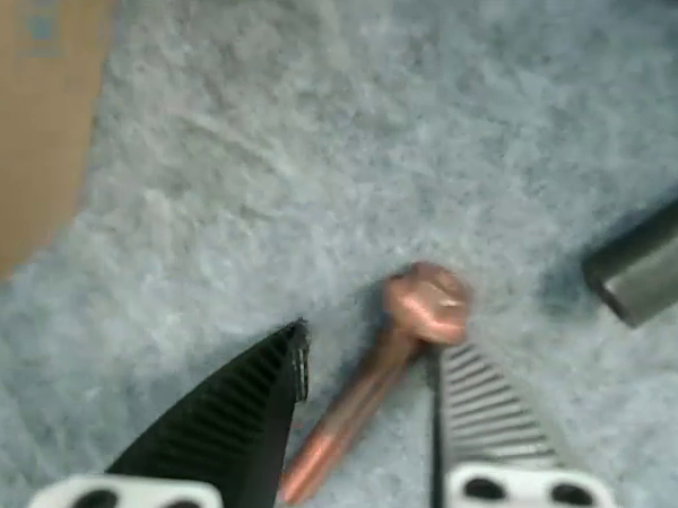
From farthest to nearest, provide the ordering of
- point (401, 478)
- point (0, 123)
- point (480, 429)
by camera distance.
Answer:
point (401, 478), point (480, 429), point (0, 123)

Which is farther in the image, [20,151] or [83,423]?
[83,423]

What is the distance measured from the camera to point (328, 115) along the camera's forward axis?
3.95 inches

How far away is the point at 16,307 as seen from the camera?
11.3 centimetres

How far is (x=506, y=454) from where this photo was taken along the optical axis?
0.083 m

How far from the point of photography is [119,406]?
125 millimetres

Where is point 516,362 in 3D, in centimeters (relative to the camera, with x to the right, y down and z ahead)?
(4.5, 2.7, 12.8)

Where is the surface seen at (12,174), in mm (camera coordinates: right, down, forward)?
(-44, -11, 69)

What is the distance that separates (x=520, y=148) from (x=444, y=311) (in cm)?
3.7

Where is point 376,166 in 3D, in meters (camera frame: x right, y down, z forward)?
(0.008, -0.018, 0.105)

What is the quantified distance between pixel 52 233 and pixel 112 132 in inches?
0.88

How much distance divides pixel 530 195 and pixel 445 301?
29 mm

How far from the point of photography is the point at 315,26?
9.4 centimetres

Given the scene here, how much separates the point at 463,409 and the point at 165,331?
68mm

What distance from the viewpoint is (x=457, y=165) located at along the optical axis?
10.6 cm

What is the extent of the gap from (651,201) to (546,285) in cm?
2.8

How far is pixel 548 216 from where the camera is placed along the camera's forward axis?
4.43 inches

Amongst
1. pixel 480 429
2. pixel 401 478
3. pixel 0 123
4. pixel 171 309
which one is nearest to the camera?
pixel 0 123

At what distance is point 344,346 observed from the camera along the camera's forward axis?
0.123 m

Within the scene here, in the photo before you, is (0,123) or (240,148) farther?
(240,148)

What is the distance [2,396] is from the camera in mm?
122

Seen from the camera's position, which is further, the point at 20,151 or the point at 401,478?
the point at 401,478

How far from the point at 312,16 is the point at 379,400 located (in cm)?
8.6
